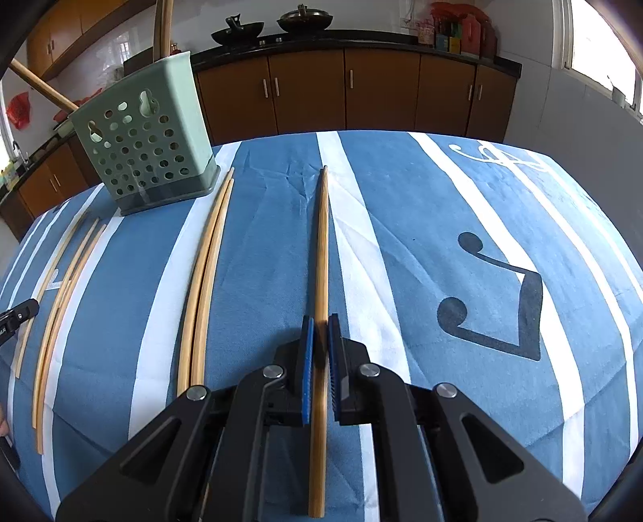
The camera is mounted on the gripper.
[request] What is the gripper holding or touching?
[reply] A wooden chopstick
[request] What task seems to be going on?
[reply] The robot seems to be picking up chopsticks from the table, perhaps to put them in the basket.
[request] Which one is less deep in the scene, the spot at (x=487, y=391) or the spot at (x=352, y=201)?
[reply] the spot at (x=487, y=391)
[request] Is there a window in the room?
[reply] Yes, there is a window at the upper right.
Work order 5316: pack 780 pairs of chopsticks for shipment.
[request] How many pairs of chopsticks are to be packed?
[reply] The work order calls for 780 pairs of chopsticks.
